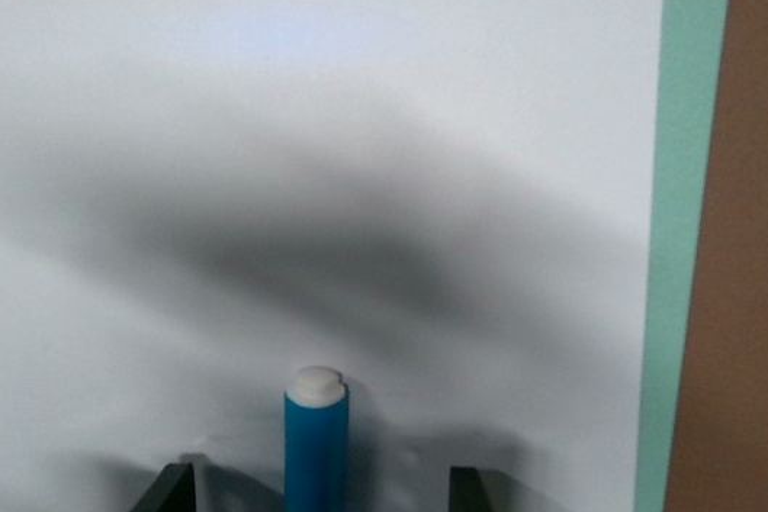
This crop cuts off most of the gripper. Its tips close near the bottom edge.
How much space is there between your fingertips and the blue marker? Answer in cm.
=> Around 2.0 cm to the blue marker.
